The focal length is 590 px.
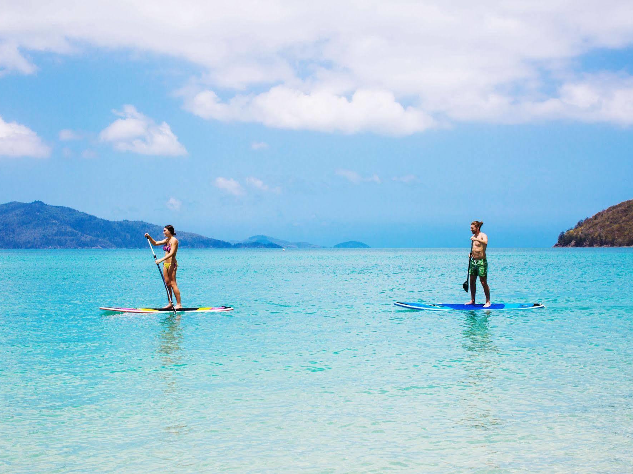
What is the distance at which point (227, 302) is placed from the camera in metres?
29.2

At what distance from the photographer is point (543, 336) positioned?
54.3 ft

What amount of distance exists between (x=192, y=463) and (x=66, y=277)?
2168 inches

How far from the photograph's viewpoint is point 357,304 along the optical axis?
2738cm

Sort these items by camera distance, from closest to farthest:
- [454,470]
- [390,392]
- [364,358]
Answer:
[454,470], [390,392], [364,358]

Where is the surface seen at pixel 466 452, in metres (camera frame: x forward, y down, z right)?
(7.23, 2.65, 1.84)

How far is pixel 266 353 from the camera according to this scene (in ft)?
47.0

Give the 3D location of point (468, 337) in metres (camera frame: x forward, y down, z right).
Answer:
(16.35, 2.80, 4.22)

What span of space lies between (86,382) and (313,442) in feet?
18.3

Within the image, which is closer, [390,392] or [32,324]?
[390,392]

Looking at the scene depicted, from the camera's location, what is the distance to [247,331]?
18.3 metres

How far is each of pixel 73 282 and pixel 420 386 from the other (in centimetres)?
4416

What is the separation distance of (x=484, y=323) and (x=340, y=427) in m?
12.2

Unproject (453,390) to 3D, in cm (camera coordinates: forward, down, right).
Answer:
(1026, 268, 239)

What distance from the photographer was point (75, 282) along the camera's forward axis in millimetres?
48823

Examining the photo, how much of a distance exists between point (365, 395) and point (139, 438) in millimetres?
3881

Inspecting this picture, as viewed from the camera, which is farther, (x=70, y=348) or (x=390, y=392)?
(x=70, y=348)

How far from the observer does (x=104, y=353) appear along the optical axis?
1421 centimetres

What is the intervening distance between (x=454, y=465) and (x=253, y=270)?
225 feet

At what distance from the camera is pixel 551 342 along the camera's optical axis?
15.5 m

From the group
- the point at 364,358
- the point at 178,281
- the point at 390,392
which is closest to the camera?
the point at 390,392

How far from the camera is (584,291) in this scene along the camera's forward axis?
35174 millimetres
